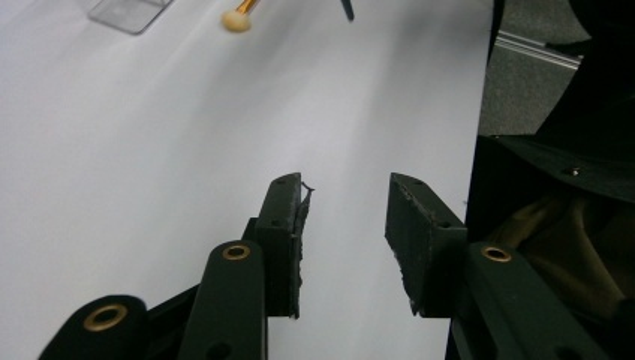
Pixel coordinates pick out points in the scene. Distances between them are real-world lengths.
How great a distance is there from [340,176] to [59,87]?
24.2cm

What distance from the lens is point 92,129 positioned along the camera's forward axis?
251mm

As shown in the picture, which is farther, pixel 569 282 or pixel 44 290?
pixel 569 282

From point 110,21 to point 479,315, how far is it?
36.7 cm

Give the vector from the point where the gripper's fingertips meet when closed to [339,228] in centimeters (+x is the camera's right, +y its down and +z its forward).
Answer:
(0.6, 2.7, 11.9)

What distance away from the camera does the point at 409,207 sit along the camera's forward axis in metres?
0.088

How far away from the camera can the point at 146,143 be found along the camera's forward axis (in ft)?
0.819

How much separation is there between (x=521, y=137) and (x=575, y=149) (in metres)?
0.074

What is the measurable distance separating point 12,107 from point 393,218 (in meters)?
0.313

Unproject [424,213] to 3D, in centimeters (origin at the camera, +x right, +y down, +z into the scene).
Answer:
(2.6, 0.8, 7.9)

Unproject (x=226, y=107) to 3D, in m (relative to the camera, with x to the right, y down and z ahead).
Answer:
(-0.075, -0.060, 0.269)

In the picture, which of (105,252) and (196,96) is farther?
(196,96)

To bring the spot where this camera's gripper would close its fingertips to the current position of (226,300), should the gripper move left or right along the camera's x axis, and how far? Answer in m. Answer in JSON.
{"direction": "left", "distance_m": 0.026}

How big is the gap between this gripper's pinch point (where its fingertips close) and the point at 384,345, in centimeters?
13.5

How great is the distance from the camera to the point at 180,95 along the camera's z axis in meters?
0.271

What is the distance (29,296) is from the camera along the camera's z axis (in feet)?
0.655

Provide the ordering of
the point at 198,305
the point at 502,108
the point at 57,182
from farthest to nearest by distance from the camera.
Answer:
the point at 502,108 → the point at 57,182 → the point at 198,305

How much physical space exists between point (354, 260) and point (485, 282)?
0.546 ft

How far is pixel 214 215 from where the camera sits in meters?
0.230

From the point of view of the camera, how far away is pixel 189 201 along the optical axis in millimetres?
233

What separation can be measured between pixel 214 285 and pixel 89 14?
354 mm

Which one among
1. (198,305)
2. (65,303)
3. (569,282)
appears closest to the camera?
(198,305)

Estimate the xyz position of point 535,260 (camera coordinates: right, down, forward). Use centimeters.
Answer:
(19.8, 7.3, 29.4)

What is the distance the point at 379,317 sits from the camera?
21.0 centimetres

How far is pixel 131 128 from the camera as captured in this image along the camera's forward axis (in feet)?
0.834

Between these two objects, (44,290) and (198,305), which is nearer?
(198,305)

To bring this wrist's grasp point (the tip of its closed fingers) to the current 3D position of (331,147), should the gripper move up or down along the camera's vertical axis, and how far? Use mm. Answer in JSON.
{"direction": "up", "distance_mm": 33}
